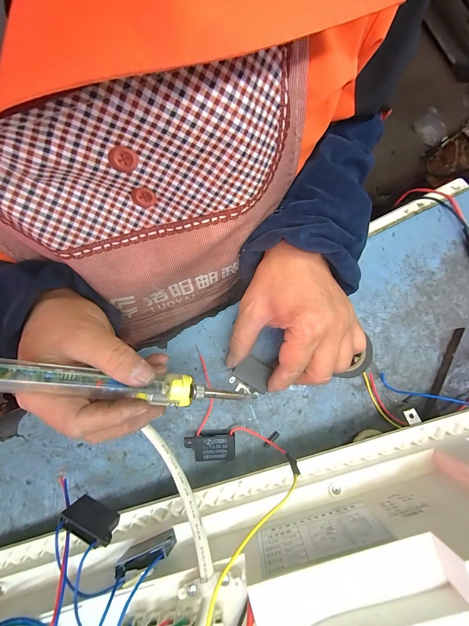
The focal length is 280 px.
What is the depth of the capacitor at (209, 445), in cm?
26.3
